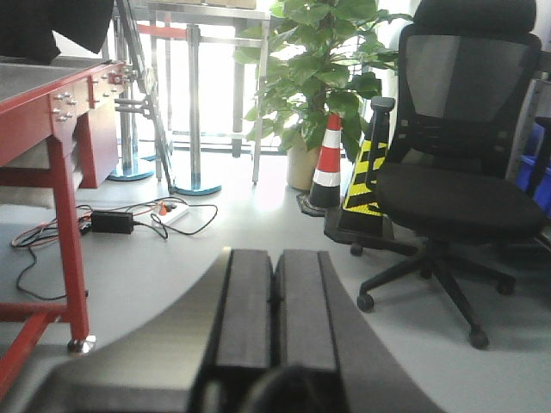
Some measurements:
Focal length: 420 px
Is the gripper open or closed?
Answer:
Closed, or nearly so
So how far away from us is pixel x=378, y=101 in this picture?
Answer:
1.74 m
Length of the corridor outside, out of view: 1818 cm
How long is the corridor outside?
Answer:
The corridor outside is 1818 cm long.
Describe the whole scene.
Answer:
A red-framed workbench stands on the left of a grey floor, with cables and a black power adapter lying near it. On the right is a black mesh office chair on wheels, next to an orange and white cone and a yellow and black striped object. A large leafy plant and metal-legged tables stand at the back in front of bright windows.
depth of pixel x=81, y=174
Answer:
1.26 m
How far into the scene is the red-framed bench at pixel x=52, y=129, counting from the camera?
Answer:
0.97 m
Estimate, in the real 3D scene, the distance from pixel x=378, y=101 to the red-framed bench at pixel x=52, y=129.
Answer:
1.24 m
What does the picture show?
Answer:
It shows a workshop or office floor with a red-framed workbench, a black office chair, a traffic cone and a large leafy plant, seen past a dark gripper.
